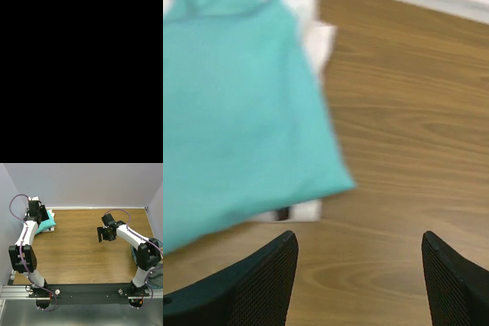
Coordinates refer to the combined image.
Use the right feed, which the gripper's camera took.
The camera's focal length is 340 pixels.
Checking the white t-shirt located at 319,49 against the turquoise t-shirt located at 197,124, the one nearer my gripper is the turquoise t-shirt.
